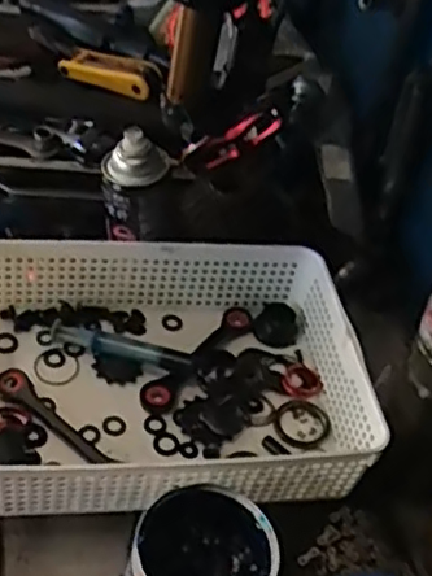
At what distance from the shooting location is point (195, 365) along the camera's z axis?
73.3cm

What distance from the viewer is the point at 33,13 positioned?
0.94 m

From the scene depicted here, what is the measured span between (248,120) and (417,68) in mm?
160

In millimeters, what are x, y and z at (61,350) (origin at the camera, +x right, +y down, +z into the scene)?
(-145, 59, 731)

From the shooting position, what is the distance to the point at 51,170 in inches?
33.89

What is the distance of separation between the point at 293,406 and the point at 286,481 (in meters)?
0.12

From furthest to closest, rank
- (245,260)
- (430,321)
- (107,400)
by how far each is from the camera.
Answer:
(245,260), (107,400), (430,321)

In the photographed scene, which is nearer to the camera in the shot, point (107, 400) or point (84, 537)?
point (84, 537)

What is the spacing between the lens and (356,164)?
2.973 ft

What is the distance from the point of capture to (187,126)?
616 mm

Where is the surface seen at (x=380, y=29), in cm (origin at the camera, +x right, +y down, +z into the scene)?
(16.7, -26.3, 86.0)

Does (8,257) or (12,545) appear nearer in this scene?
(12,545)

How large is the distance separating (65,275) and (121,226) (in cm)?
7.0

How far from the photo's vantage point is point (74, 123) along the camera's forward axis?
2.786ft

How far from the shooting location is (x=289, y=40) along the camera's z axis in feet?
3.55

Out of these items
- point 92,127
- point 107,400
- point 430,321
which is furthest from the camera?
point 92,127

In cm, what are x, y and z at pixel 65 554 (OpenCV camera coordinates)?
(-12.0, 21.3, 61.0)

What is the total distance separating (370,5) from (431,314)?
408 millimetres

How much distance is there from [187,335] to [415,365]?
0.25 meters

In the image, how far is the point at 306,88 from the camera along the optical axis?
956mm

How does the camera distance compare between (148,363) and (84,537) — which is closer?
(84,537)

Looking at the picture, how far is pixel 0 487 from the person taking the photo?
1.835ft

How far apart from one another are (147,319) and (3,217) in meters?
0.23
